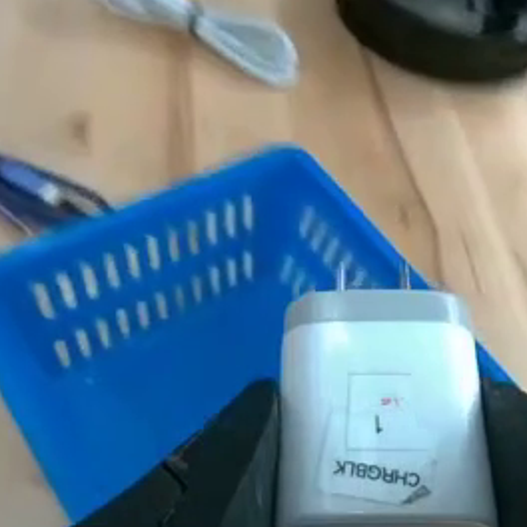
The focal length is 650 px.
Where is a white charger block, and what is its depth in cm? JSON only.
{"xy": [386, 502], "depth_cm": 8.5}
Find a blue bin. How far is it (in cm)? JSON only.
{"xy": [120, 316], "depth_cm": 20.8}
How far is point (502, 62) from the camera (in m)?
0.34
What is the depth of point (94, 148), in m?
0.27
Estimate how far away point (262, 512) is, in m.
0.08
